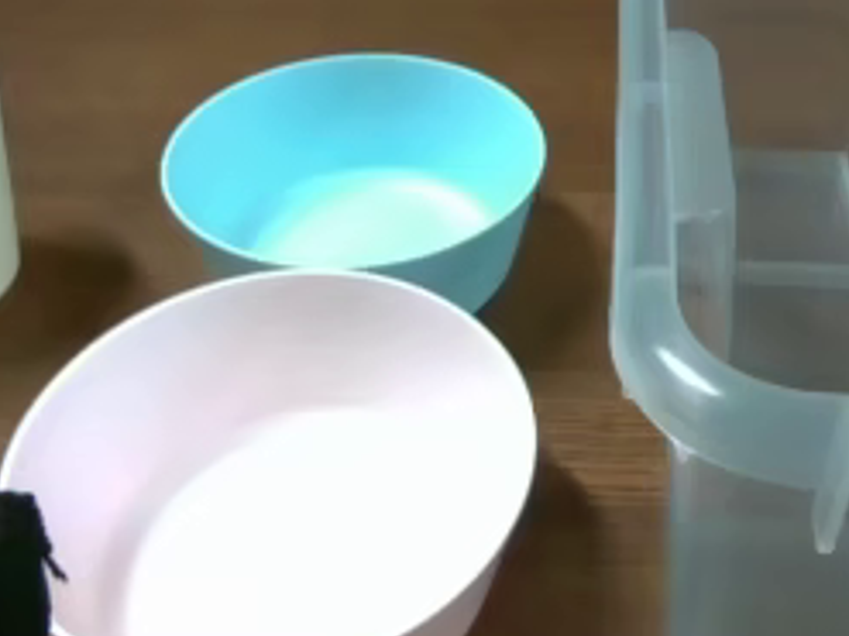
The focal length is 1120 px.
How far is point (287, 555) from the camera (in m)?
0.279
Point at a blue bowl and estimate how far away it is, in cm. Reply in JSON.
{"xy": [355, 166], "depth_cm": 42.1}
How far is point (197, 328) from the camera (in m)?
0.297
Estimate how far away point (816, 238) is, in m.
0.391
